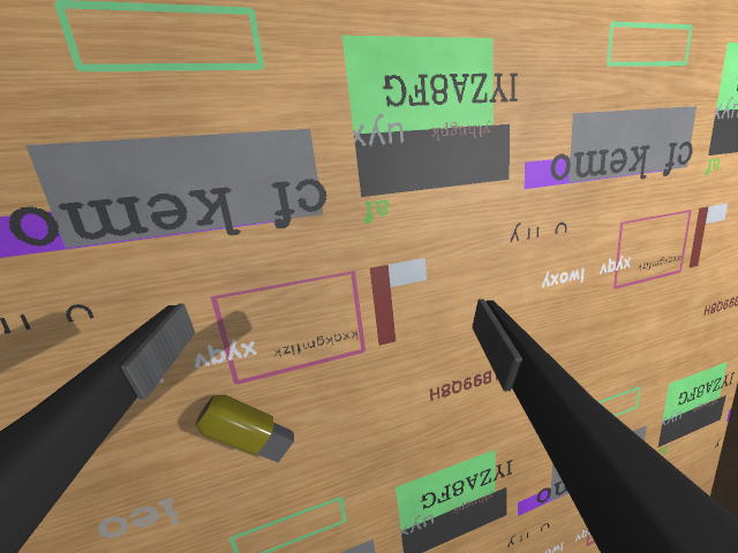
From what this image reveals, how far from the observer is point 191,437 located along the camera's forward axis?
0.180m

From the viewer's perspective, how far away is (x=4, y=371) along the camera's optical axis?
0.480ft

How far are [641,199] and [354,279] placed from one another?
24.7 cm

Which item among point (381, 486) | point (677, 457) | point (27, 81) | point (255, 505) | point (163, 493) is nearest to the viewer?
point (27, 81)

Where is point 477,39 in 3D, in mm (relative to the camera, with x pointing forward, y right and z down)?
(175, 65, -141)

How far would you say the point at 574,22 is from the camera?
0.624ft

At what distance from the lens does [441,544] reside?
26.5cm

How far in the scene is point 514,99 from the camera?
0.625 feet

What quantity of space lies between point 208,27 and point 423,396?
9.99 inches

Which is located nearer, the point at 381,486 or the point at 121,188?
the point at 121,188

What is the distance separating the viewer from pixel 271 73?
150 mm

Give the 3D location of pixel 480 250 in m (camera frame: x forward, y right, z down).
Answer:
(0.208, 0.079, -0.018)

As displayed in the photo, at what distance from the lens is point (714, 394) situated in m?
0.340

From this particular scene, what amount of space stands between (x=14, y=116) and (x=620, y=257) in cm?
38.9

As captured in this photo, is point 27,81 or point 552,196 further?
point 552,196

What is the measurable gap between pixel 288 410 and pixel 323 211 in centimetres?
13.1

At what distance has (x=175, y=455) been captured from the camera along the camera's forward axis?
0.180 meters

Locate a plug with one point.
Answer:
(243, 427)
